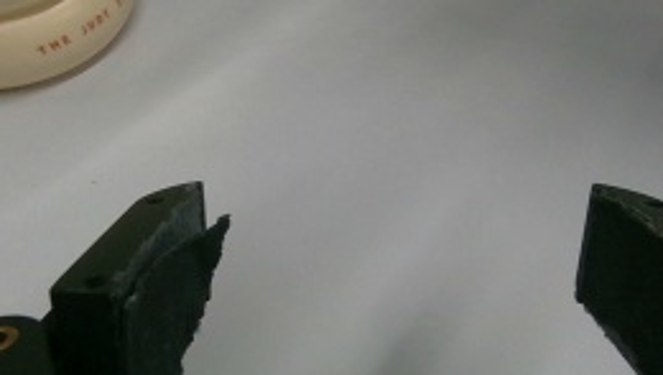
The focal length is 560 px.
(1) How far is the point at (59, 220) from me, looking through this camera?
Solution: 0.191 meters, roughly.
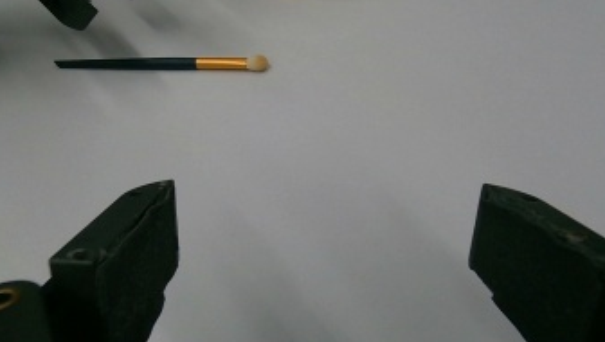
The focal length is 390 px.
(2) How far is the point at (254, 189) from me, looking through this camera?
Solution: 0.199 meters, roughly.
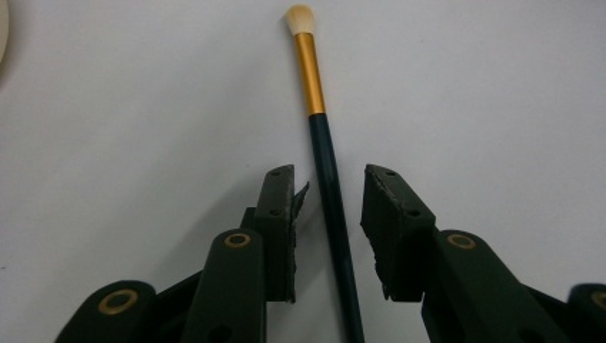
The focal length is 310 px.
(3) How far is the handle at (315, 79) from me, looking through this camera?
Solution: 0.124 meters, roughly.
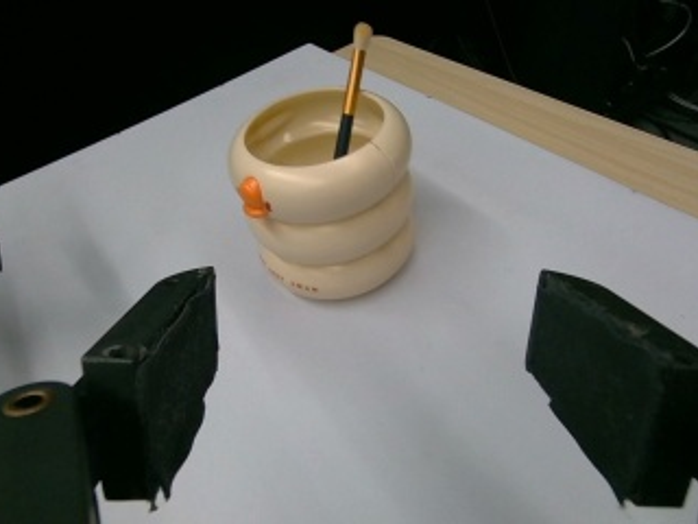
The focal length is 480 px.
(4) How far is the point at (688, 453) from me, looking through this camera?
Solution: 0.070 meters, roughly.
